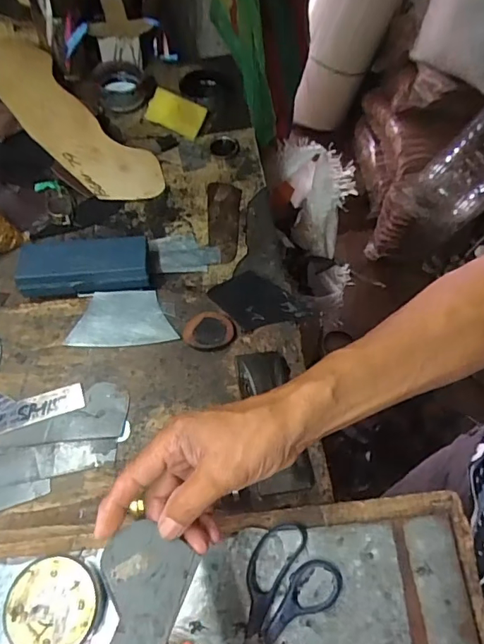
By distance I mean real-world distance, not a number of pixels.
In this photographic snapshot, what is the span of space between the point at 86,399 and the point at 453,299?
380mm

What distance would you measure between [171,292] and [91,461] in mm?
219

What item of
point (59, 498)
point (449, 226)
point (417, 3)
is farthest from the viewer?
point (417, 3)

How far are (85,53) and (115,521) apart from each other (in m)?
0.755

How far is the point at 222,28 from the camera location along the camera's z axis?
2.439 ft

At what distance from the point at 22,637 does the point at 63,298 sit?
354 mm

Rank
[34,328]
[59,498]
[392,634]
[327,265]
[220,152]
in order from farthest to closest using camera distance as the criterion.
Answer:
[327,265] > [220,152] > [34,328] > [59,498] > [392,634]

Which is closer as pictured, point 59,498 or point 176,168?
point 59,498

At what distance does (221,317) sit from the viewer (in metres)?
0.580

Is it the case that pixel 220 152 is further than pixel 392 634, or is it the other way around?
pixel 220 152

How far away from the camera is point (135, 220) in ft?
2.200

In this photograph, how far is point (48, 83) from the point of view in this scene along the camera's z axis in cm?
69.1

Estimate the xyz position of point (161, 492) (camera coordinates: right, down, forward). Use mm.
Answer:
(-56, 119, 339)

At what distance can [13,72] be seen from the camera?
0.682 meters

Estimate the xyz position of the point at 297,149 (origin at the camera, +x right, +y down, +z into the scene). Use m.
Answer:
(0.100, -0.310, 0.873)

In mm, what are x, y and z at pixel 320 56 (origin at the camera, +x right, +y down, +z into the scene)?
(268, -904, 1653)

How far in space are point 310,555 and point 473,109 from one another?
1595 millimetres

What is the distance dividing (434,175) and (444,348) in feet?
4.082

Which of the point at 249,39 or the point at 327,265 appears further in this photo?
the point at 327,265

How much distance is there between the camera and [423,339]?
36.5cm

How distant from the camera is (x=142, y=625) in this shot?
0.974 feet

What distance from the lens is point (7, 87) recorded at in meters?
0.668

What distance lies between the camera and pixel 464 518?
44.9cm
